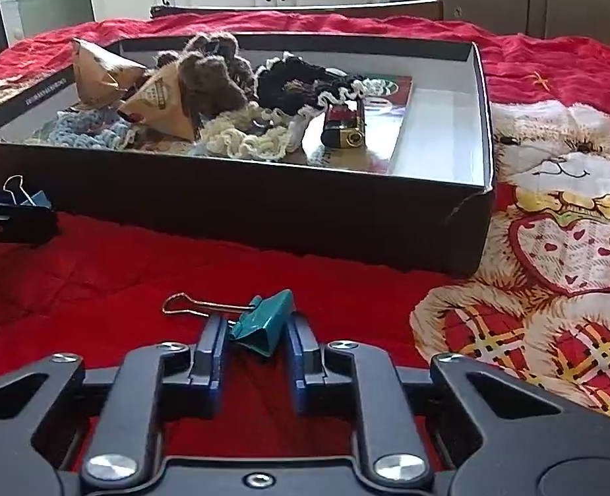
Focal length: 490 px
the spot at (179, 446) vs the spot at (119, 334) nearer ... the spot at (179, 446)
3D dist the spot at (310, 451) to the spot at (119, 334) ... 87 mm
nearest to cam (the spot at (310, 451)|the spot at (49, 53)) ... the spot at (310, 451)
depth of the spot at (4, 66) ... 535 mm
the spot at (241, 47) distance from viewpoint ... 384 mm
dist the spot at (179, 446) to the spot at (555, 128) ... 292 mm
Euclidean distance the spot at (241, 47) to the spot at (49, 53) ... 341 mm
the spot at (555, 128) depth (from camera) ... 292 mm
